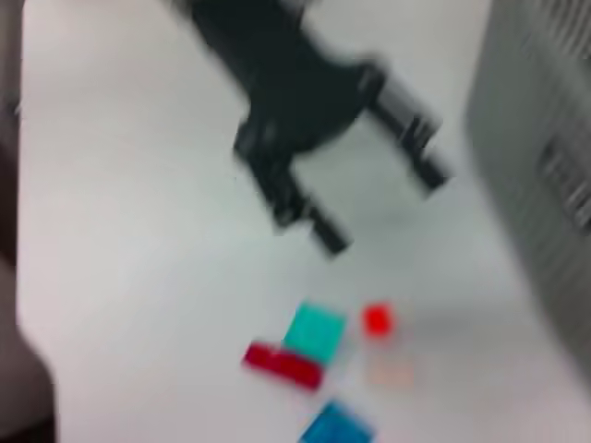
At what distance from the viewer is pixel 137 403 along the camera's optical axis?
34.9 centimetres

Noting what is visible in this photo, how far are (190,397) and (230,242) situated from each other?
4.53 inches

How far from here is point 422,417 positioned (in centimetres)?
33.7

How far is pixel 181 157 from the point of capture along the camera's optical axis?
1.516ft

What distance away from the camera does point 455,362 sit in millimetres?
356

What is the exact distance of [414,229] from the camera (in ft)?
1.361

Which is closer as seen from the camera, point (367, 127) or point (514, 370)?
point (514, 370)

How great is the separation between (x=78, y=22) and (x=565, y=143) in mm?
486

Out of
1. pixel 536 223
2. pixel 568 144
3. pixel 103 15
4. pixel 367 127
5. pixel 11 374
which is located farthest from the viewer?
pixel 11 374

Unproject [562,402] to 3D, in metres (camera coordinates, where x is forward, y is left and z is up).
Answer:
(0.339, -0.157, -0.107)

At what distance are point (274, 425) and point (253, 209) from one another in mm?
163

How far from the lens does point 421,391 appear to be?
34.6cm

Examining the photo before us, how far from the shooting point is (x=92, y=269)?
15.91 inches

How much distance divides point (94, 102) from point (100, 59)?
0.059 meters

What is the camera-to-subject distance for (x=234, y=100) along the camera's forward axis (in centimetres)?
50.0

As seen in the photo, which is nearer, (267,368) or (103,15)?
(267,368)

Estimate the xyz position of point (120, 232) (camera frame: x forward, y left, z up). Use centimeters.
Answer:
(42.2, 13.6, -0.6)

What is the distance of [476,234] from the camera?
409mm

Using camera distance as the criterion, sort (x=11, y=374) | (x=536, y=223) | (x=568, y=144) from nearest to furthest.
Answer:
(x=568, y=144)
(x=536, y=223)
(x=11, y=374)

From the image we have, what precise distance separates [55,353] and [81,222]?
103 mm

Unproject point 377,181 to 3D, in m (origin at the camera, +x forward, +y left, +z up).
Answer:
(0.442, -0.060, 0.034)

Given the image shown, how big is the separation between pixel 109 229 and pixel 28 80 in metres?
0.198

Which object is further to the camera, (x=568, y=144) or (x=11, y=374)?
(x=11, y=374)
